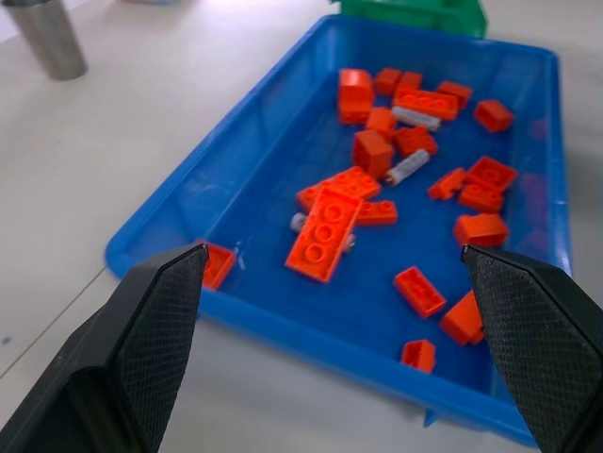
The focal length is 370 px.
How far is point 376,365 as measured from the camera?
158 mm

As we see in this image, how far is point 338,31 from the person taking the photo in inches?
15.18

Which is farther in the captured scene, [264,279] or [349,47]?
[349,47]

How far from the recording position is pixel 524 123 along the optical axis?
0.322m

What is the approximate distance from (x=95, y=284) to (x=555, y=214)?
0.289 meters

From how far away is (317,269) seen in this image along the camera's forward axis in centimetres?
24.0

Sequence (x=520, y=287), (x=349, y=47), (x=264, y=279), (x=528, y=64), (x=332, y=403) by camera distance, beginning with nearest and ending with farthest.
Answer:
1. (x=520, y=287)
2. (x=332, y=403)
3. (x=264, y=279)
4. (x=528, y=64)
5. (x=349, y=47)

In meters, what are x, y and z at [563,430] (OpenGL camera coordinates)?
(0.045, -0.034, -0.063)

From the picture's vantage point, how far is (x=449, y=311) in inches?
8.48

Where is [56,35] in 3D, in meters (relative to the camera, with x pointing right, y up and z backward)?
(-0.256, 0.206, -0.383)

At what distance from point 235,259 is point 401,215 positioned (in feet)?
0.423

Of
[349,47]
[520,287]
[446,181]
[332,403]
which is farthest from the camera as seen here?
[349,47]

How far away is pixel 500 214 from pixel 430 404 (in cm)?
18.1

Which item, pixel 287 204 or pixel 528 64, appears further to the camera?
pixel 528 64

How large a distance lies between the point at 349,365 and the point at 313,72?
0.305m

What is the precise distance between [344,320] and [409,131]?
185 mm

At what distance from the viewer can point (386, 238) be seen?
0.886 feet

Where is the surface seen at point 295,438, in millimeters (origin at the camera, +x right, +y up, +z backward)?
(-3, -106, -189)

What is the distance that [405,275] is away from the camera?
23.7cm

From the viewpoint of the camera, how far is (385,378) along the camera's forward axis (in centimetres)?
15.5

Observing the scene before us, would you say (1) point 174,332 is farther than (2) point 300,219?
No

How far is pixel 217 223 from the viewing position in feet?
0.896

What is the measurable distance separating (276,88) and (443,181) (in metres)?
0.155
